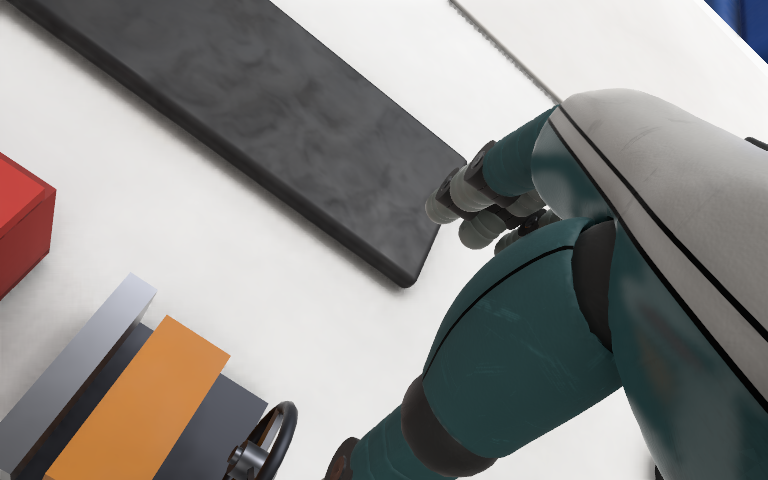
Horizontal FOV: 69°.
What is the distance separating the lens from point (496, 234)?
0.714 feet

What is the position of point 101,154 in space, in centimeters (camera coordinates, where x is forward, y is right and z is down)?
(42.2, -21.2, -6.4)

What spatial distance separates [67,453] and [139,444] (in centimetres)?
3.2

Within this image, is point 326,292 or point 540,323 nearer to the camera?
point 540,323

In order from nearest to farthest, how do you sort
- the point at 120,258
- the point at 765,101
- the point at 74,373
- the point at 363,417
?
the point at 74,373 < the point at 120,258 < the point at 363,417 < the point at 765,101

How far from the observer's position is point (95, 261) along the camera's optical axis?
388 millimetres

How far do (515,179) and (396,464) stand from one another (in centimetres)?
8.4

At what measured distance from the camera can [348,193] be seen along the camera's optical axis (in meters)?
0.499

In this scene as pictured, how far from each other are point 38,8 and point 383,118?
0.299 meters

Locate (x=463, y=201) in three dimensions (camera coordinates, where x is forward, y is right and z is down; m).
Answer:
(0.191, 0.027, -0.013)

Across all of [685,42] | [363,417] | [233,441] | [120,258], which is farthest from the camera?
[685,42]

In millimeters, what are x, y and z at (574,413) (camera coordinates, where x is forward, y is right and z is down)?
(95, 32, 29)

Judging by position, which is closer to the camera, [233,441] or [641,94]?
[641,94]

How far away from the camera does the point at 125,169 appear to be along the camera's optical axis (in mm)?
426

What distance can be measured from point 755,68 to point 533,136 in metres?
1.423

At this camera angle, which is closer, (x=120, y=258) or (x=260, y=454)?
(x=260, y=454)

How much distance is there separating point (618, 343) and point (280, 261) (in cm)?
40.2

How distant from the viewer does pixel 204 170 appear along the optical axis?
1.510 ft

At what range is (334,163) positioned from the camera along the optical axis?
0.505m

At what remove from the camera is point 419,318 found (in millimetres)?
509

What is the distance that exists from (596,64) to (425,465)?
0.888 meters

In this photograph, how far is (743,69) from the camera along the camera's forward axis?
1.222 metres

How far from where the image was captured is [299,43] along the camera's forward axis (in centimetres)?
54.5
